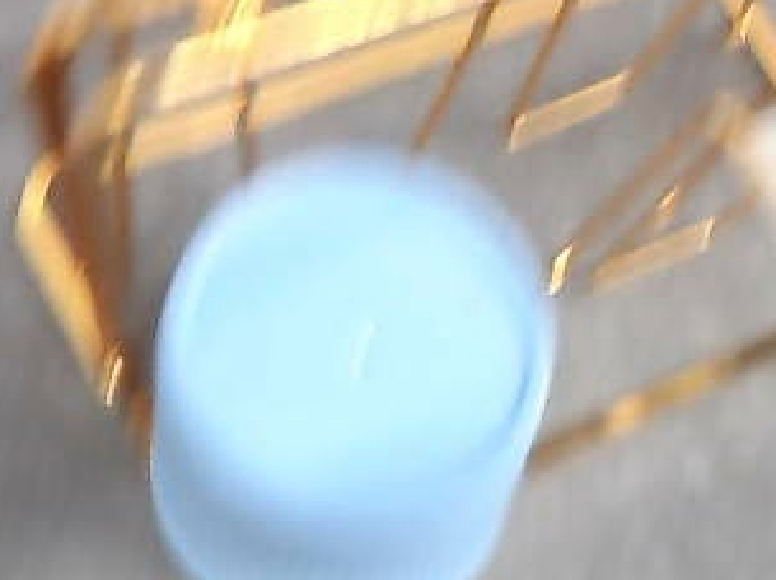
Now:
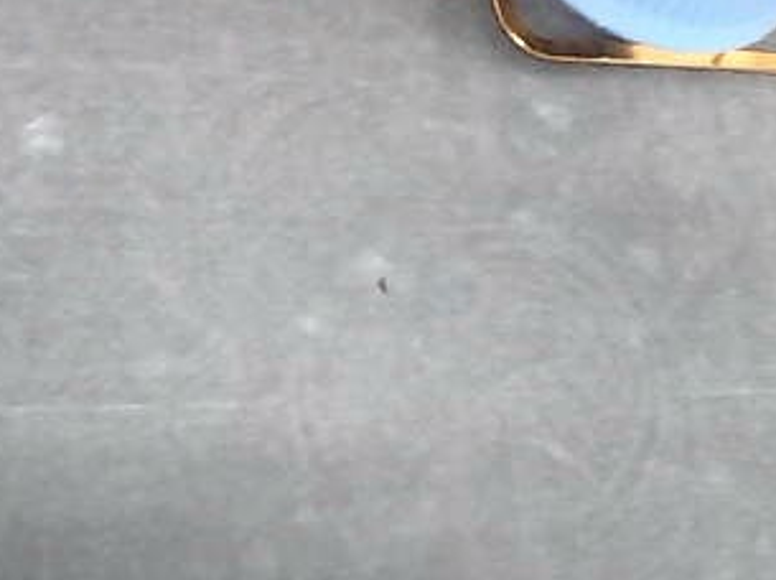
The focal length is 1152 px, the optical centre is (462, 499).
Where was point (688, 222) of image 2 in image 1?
out of view
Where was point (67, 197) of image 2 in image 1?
out of view
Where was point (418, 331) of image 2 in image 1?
out of view
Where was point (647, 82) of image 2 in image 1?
hidden
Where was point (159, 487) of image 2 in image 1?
out of view
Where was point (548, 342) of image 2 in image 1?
out of view
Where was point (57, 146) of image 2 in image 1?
out of view
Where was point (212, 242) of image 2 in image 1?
out of view
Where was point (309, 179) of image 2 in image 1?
out of view
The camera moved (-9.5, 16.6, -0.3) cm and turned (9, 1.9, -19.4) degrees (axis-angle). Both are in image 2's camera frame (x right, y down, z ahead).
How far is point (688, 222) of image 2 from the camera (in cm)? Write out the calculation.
Same point in image 1: out of view, so can't triangulate
Estimated depth: about 30.6 cm
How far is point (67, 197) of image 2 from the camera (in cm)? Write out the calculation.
Same point in image 1: out of view, so can't triangulate
Estimated depth: about 25.5 cm
